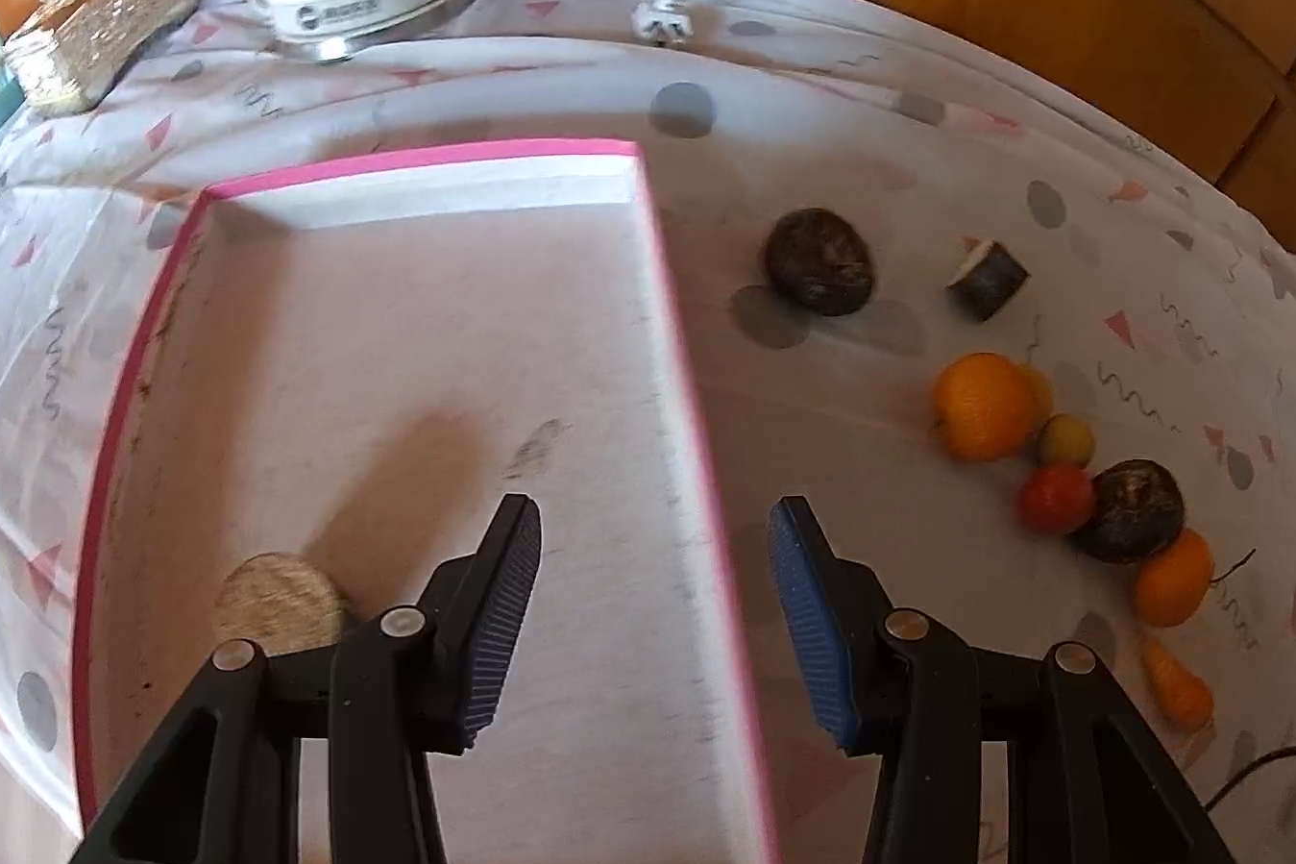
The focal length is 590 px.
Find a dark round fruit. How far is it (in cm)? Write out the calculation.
Pixel: (819, 262)
Endpoints: (769, 236), (872, 288)
Apparent size = sqrt((872 - 769)**2 + (288 - 236)**2) = 115 px
Real size ~ 4.3 cm
Depth = focal length * real size / apparent size = 590 * 4.3 / 115 = 22.1 cm
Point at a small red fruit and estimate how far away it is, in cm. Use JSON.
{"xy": [1059, 492], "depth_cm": 16.5}
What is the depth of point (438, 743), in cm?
6.1
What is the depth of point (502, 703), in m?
0.13
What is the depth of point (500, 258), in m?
0.21
